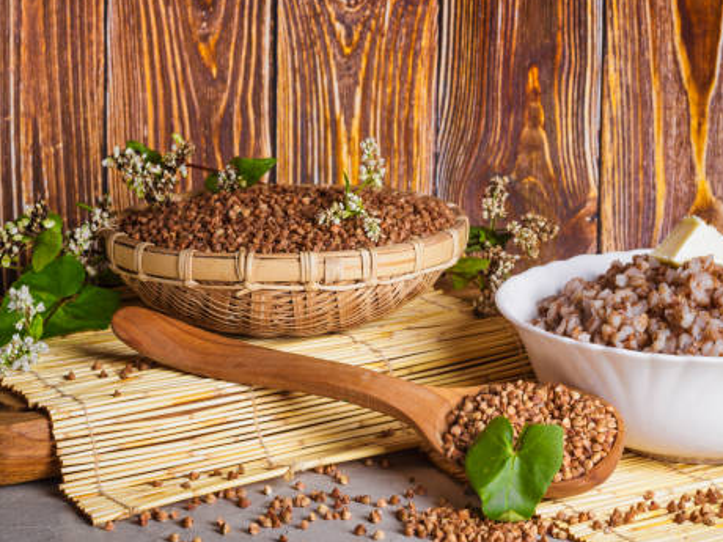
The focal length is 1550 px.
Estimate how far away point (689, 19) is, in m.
0.99
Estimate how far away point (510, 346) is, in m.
0.81
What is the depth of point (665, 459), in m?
0.71
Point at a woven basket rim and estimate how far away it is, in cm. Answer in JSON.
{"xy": [288, 264], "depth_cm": 73.4}
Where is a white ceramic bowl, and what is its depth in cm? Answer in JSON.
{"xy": [708, 382], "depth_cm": 66.9}
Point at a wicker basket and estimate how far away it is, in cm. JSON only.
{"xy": [285, 283], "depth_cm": 73.8}
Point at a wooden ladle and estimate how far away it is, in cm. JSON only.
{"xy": [321, 382], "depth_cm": 71.9}
